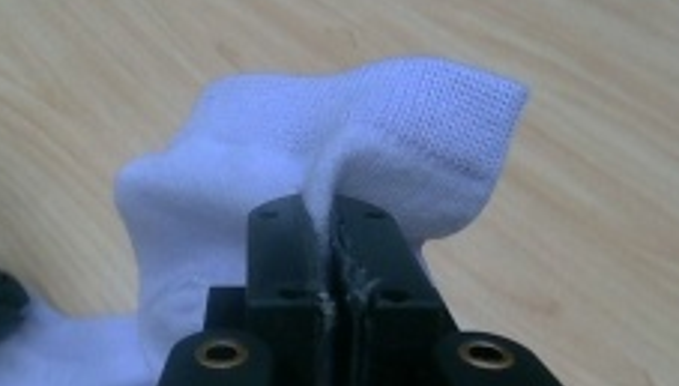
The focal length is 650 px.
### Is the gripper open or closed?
The gripper is closed, with fabric pinched between its fingers.

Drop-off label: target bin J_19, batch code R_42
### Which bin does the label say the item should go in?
The label says it should go in bin J_19.

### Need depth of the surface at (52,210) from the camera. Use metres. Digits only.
0.274

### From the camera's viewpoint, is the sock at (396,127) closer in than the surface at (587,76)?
Yes

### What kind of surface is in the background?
It is a light brown surface with a wood-grain look.

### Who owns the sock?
The photo doesn't show who owns the sock, so I can't tell.

